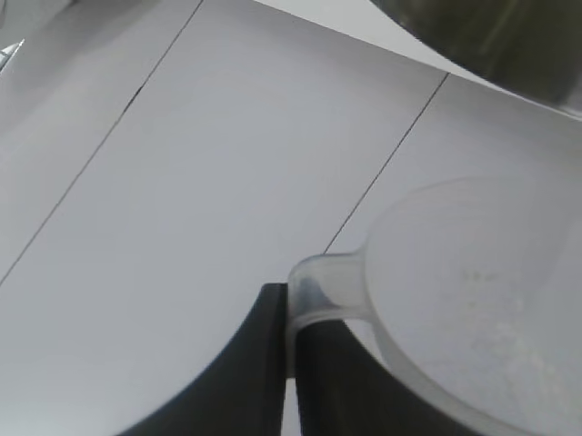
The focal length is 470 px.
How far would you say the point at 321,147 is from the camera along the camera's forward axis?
0.54 metres

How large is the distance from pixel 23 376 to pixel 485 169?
0.59m

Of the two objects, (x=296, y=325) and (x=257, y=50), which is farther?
(x=257, y=50)

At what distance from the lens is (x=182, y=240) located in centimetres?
56.4

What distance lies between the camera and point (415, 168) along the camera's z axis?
1.612 feet

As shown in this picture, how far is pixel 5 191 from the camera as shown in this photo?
675 millimetres

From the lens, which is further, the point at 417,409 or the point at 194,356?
the point at 194,356

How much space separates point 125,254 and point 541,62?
0.51 metres

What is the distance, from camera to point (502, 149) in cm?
46.3

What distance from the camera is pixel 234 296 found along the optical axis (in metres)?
0.53

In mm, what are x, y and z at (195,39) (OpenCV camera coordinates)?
(-139, -222, 630)

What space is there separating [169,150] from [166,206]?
74 millimetres

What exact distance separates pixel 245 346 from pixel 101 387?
546mm

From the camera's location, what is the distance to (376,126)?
51.9 centimetres

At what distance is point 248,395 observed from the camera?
0.07m

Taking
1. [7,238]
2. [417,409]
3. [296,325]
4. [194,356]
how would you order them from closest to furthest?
[417,409], [296,325], [194,356], [7,238]

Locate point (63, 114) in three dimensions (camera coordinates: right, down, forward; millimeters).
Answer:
(-337, -129, 674)

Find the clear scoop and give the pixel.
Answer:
[472, 291]
